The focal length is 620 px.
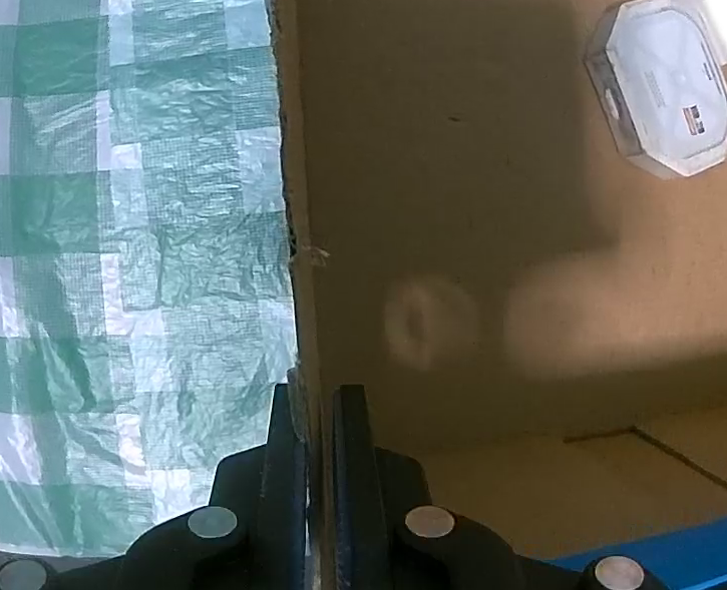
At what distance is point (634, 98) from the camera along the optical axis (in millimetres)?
195

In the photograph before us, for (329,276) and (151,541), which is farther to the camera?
(329,276)

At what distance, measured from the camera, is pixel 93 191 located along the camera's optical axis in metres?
0.203

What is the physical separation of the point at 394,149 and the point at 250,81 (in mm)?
56

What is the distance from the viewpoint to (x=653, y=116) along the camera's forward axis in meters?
0.195

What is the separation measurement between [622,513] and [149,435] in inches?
6.42

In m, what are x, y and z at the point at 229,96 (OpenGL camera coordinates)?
(-0.047, 0.069, -0.204)

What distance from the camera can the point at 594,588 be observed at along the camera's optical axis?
70 mm

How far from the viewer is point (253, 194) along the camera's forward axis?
20.9cm

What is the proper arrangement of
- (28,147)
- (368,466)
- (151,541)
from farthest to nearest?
(28,147), (368,466), (151,541)

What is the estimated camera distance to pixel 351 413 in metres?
0.113

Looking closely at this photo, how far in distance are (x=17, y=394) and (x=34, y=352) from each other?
0.063 feet

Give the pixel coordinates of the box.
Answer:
(283, 125)

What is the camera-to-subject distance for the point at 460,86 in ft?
0.686

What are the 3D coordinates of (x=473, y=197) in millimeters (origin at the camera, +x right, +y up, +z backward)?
(39, 34, -214)

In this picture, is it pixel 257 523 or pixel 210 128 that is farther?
pixel 210 128

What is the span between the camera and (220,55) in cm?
20.2

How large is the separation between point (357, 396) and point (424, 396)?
0.103 m
